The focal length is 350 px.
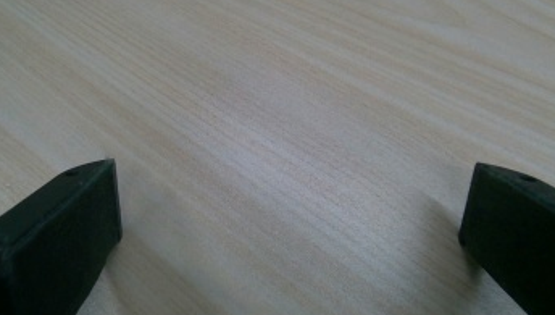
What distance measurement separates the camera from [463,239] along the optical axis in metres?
0.099

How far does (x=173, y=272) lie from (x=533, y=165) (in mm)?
112

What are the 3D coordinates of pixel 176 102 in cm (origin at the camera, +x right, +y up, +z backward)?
(-3.4, 1.8, -11.5)

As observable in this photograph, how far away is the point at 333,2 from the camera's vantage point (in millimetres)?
137

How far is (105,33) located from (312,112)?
83 mm

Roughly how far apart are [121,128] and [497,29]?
14.1 centimetres

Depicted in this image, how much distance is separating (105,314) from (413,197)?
3.59 inches

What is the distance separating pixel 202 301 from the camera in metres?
0.092

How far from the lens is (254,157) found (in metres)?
0.109

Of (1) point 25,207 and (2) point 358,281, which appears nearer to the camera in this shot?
(1) point 25,207

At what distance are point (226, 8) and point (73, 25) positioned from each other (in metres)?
0.059

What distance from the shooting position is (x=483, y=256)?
0.083 m

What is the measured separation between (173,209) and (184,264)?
0.053 feet

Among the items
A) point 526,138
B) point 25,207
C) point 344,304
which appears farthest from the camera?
point 526,138

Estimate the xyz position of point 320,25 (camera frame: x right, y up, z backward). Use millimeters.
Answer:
(16, 50, -132)

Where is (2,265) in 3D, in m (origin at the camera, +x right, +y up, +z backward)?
(-0.040, -0.016, -0.048)

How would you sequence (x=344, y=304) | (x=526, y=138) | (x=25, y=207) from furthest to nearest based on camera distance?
1. (x=526, y=138)
2. (x=344, y=304)
3. (x=25, y=207)

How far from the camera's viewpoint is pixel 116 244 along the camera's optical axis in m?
0.096

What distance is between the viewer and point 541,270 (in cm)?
6.8

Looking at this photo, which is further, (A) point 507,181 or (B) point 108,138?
(B) point 108,138

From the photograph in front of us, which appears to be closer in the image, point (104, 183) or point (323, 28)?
point (104, 183)

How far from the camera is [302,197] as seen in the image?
0.105m

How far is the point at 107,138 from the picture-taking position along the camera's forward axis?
10.8 cm
